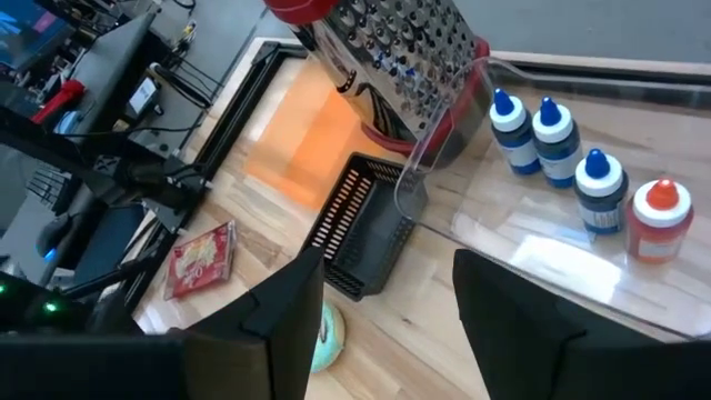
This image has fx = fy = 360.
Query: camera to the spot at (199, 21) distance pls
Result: Somewhere near 3944 mm.
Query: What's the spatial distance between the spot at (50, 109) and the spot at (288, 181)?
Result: Around 906 mm.
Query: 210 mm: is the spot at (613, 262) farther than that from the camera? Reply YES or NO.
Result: YES
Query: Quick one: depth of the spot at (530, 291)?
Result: Close to 75 mm.
